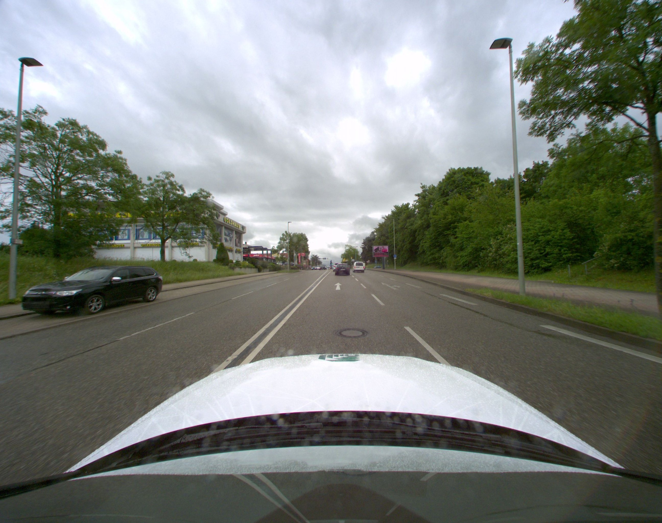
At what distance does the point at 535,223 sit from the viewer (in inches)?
728

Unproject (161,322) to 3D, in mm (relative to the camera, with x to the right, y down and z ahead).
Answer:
(-4982, 1777, 7100)

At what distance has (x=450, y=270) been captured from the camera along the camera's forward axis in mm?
28944

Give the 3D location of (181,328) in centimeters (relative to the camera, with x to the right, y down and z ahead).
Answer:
(-387, 171, 625)

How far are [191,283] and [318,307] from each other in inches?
645

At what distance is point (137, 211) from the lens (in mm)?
24329

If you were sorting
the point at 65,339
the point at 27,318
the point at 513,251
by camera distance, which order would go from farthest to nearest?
the point at 513,251, the point at 27,318, the point at 65,339

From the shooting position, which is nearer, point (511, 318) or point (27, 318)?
point (511, 318)

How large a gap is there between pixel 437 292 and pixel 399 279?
30.9 feet

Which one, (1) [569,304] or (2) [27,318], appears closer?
(1) [569,304]

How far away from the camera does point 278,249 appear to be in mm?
53758

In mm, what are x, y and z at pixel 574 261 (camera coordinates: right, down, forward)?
(15750, 97, 16346)

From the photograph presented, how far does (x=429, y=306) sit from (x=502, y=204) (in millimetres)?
20317

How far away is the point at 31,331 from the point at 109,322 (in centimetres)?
155

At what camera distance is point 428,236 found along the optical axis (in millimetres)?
36656

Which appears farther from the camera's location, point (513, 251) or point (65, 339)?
point (513, 251)

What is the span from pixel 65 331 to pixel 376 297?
9904 mm

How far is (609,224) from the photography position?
13.6 m

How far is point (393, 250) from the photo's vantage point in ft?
218

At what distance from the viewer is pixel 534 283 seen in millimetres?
13675

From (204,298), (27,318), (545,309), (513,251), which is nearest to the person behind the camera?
(545,309)

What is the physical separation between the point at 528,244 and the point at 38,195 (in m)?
32.7

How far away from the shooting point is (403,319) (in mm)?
6726
